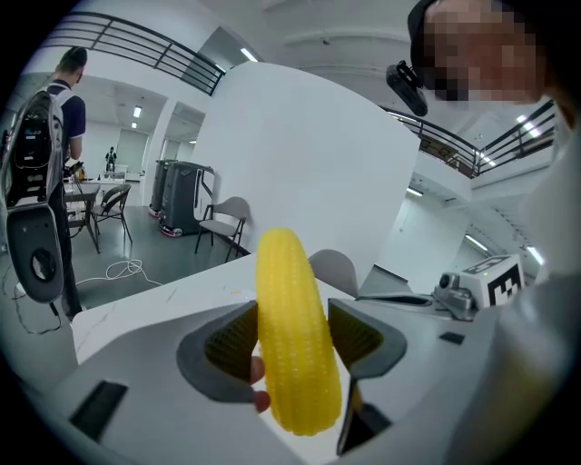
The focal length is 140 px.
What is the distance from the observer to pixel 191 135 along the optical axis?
4.571 meters

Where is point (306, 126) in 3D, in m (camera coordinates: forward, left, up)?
(1.353, -0.179, 1.243)

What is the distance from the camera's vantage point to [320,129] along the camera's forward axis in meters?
1.291

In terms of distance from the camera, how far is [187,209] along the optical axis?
169.8 centimetres

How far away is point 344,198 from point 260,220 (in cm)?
106.8

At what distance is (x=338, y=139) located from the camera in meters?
1.224

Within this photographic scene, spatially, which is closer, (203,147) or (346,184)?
(346,184)

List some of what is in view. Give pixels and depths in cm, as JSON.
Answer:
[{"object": "corn cob", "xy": [292, 330], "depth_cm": 7.4}]

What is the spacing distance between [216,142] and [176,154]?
662.8cm

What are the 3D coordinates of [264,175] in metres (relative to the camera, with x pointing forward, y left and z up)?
(1.669, 0.338, 0.744)

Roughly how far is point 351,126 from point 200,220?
7.836ft

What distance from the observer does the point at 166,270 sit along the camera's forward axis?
1.094m

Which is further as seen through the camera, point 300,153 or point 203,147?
point 203,147

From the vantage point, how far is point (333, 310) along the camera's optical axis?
8.3 centimetres

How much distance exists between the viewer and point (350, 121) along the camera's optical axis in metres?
1.134

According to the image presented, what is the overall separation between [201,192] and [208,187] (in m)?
0.140

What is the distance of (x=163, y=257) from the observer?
4.020ft

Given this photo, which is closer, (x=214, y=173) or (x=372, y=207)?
(x=372, y=207)
